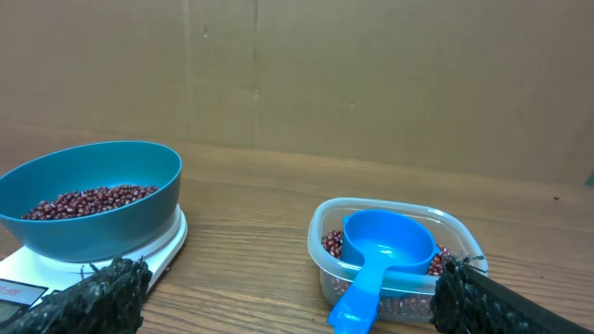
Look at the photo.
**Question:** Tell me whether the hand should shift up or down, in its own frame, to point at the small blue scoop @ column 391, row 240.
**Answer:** down

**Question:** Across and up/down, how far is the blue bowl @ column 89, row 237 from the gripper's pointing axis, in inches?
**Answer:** left by 6.9 in; down by 3.5 in

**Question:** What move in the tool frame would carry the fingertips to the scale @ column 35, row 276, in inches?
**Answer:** left by 9.7 in; down by 5.6 in; forward by 5.5 in

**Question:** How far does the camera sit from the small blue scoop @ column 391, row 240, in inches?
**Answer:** 12.8 in

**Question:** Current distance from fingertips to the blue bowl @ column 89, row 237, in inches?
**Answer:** 9.3 in

